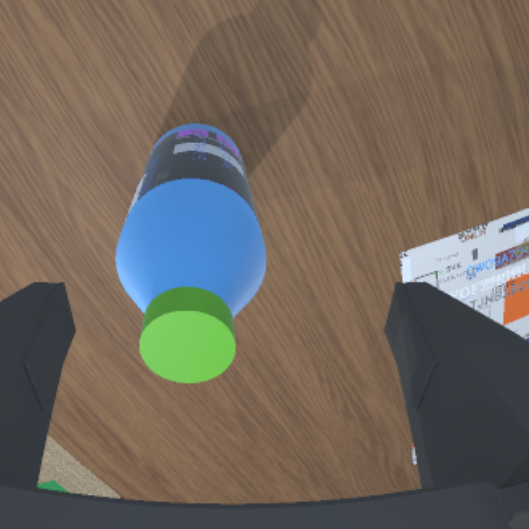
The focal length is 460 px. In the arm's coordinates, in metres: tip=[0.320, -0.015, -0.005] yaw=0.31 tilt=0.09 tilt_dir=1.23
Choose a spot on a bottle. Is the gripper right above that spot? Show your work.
Bottle: at (191, 252)
Spot straight below the gripper: (221, 217)
Gap right in the image ≈ -0.011 m
Gap up in the image ≈ -0.006 m
Image right, in the arm's axes = (cos(yaw), sin(yaw)) = (cos(0.31), sin(0.31)) = (0.952, 0.305)
Image up, in the arm's axes = (-sin(yaw), cos(yaw)) = (-0.305, 0.952)
Move = gap right × image right + gap up × image up = -0.011 × (0.952, 0.305) + (-0.006) × (-0.305, 0.952) = (-0.009, -0.009) m
Target = tip + move = (0.320, -0.015) + (-0.009, -0.009) = (0.311, -0.024) m
Length of the move = √((-0.009)² + (-0.009)²) = 0.013 m
Lined up (within 0.02 m)? 0.013 < 0.02, so yes
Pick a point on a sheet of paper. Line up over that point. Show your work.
Sheet of paper: at (521, 270)
Spot straight below the gripper: (221, 217)
Gap right in the image ≈ 0.266 m
Gap up in the image ≈ -0.118 m
Image right, in the arm's axes = (cos(yaw), sin(yaw)) = (cos(0.31), sin(0.31)) = (0.952, 0.305)
Image up, in the arm's axes = (-sin(yaw), cos(yaw)) = (-0.305, 0.952)
Move = gap right × image right + gap up × image up = 0.266 × (0.952, 0.305) + (-0.118) × (-0.305, 0.952) = (0.289, -0.031) m
Target = tip + move = (0.320, -0.015) + (0.289, -0.031) = (0.609, -0.046) m
Length of the move = √(0.289² + (-0.031)²) = 0.291 m
Lined up before moving (within 0.02 m)? 0.291 ≥ 0.02, so no
